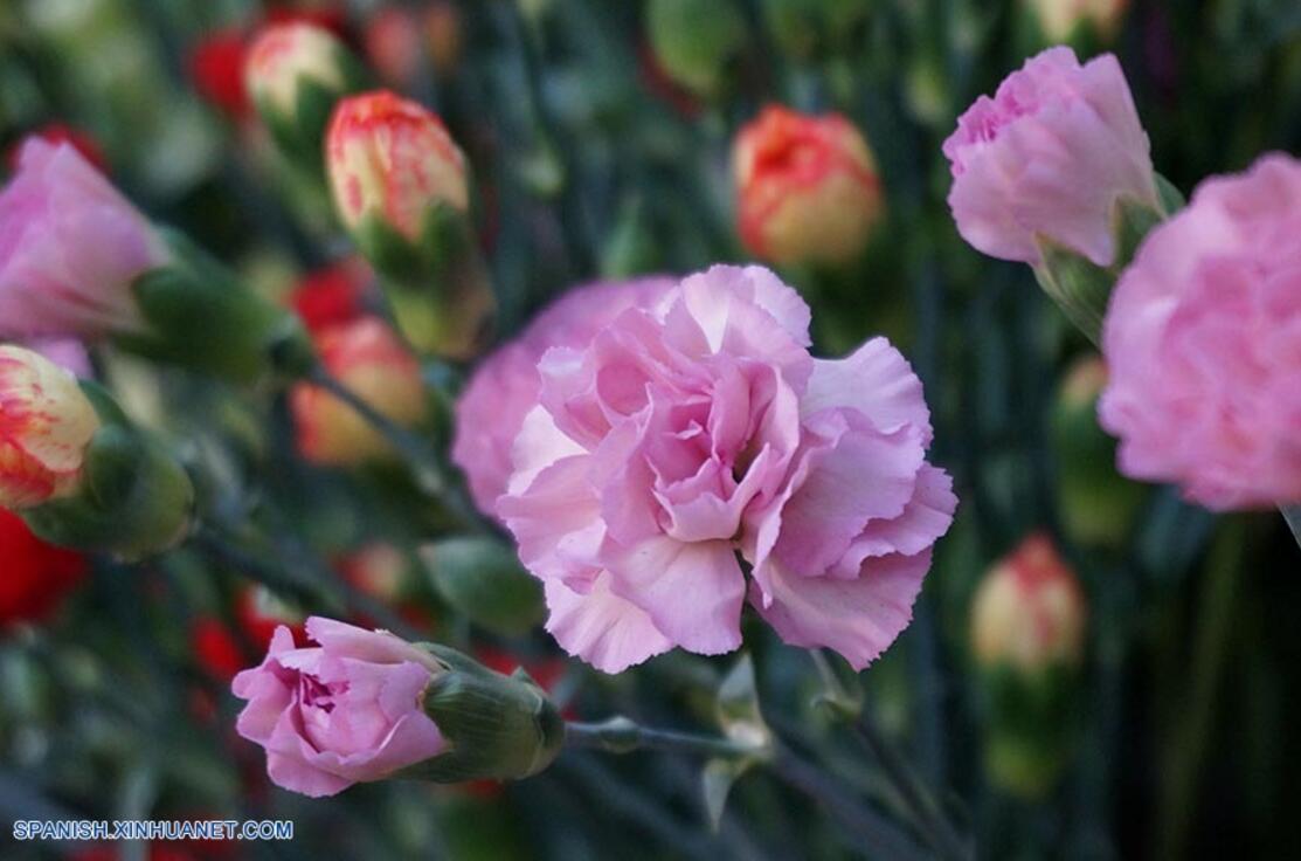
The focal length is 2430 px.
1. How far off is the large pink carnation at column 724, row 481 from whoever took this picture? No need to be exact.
about 24cm
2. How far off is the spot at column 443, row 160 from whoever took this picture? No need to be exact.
about 30cm
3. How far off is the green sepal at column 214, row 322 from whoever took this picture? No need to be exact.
about 31cm
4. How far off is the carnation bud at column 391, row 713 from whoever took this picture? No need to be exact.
about 24cm
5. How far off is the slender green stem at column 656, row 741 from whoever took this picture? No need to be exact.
about 26cm
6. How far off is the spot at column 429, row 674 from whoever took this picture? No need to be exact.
about 24cm
